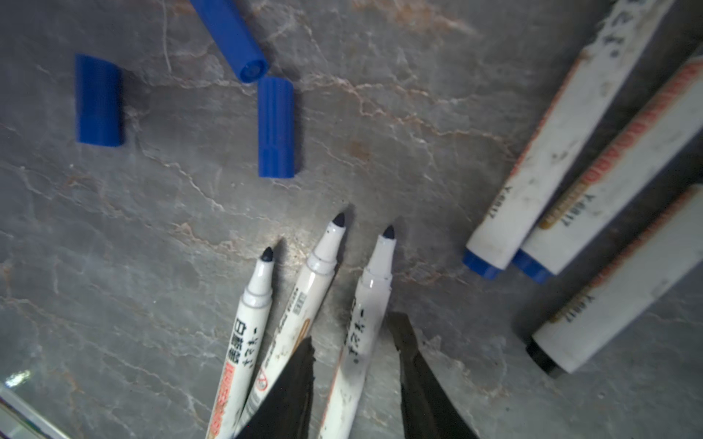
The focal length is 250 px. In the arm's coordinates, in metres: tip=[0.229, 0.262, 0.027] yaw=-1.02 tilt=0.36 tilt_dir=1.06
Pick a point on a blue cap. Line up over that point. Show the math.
Blue cap: pixel (235, 51)
Going straight down, the gripper lands at: (354, 345)
Offset right in the picture ≈ -0.045 m
Offset up in the picture ≈ 0.105 m
Picture right, in the arm's axes = (cos(yaw), sin(yaw)) = (cos(-1.02), sin(-1.02)) = (0.523, -0.852)
Picture up, in the arm's axes = (-sin(yaw), cos(yaw)) = (0.852, 0.523)
Move = offset right × picture right + offset up × picture up = -0.045 × (0.523, -0.852) + 0.105 × (0.852, 0.523) = (0.066, 0.093) m
New position = tip + move = (0.229, 0.262) + (0.066, 0.093) = (0.295, 0.355) m
Distance to move = √(0.066² + 0.093²) = 0.114 m
Lined up before the move (within 0.02 m)? 0.114 ≥ 0.02, so no
